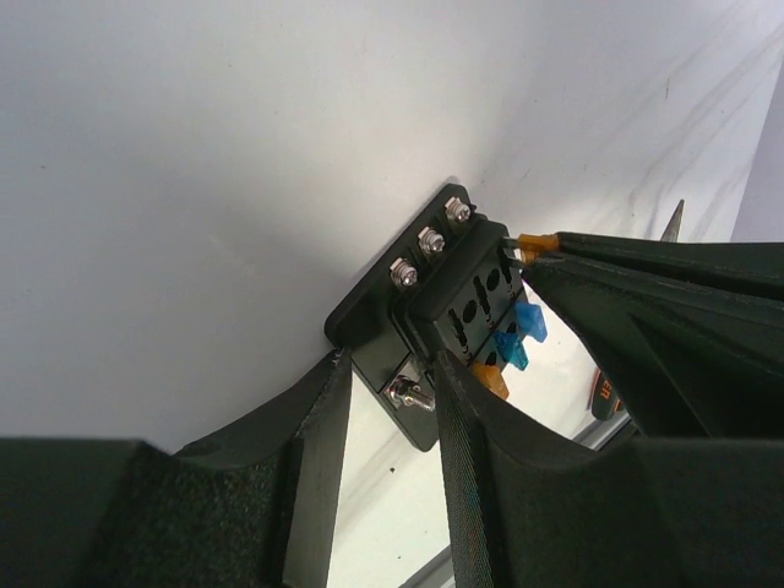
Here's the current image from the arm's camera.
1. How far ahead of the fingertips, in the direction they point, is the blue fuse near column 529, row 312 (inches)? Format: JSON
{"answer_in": 1.0}
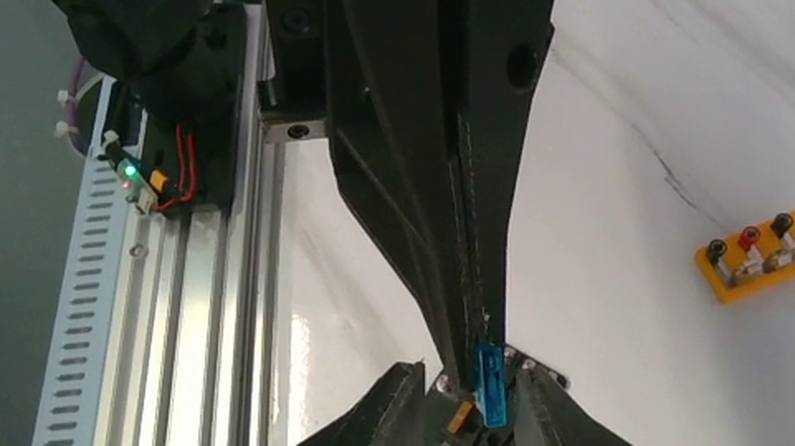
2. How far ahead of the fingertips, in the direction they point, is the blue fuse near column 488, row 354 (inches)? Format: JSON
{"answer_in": 0.5}
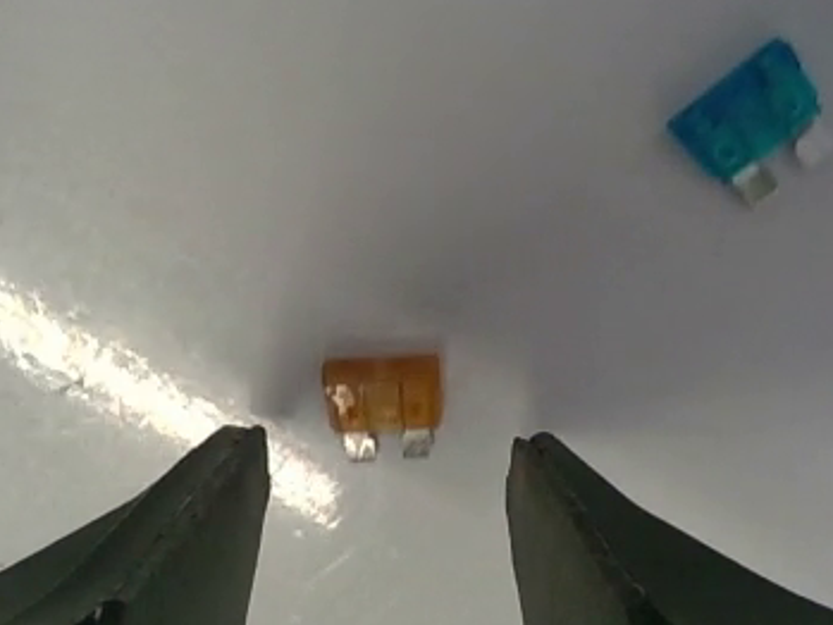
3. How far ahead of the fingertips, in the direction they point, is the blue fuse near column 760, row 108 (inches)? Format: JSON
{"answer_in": 1.0}
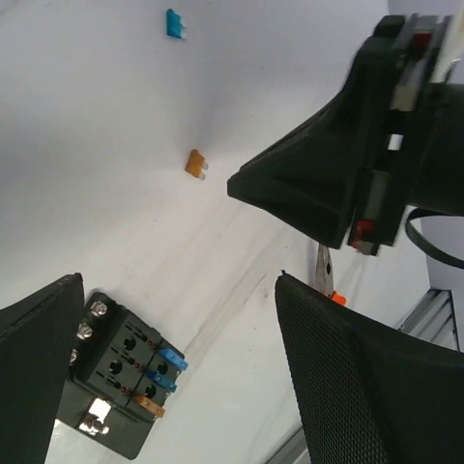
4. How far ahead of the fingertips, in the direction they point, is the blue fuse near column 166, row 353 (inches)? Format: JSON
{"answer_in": 0.2}
